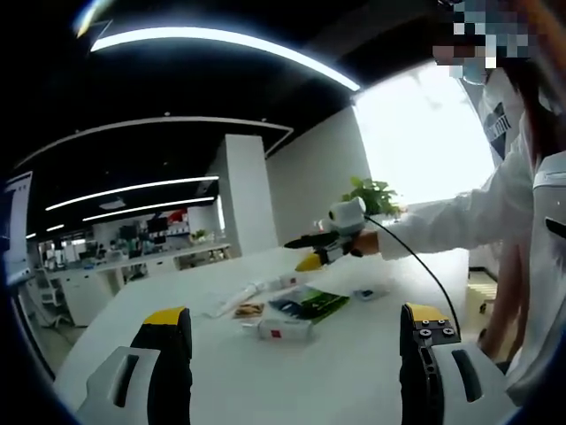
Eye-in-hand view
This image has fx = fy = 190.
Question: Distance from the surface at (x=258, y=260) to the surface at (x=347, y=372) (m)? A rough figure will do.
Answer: 0.8 metres

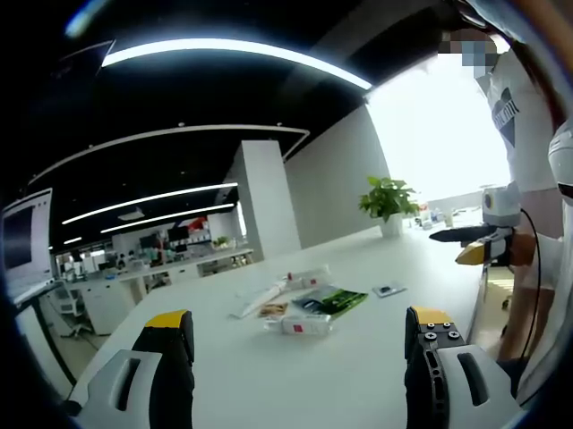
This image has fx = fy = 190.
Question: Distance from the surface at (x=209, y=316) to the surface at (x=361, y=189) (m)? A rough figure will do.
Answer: 2.4 metres

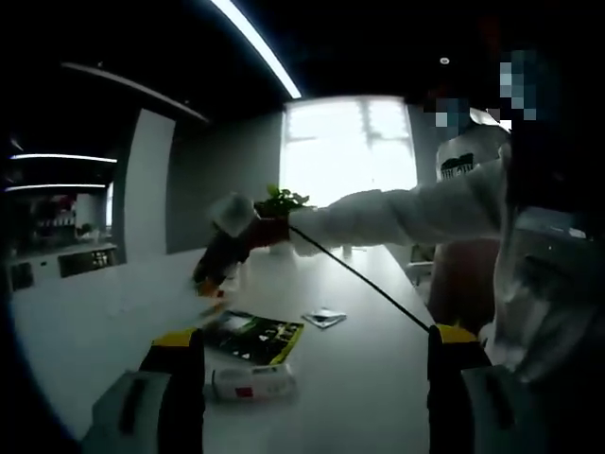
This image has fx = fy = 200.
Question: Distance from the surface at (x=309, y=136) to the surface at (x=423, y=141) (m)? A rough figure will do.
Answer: 1.6 metres

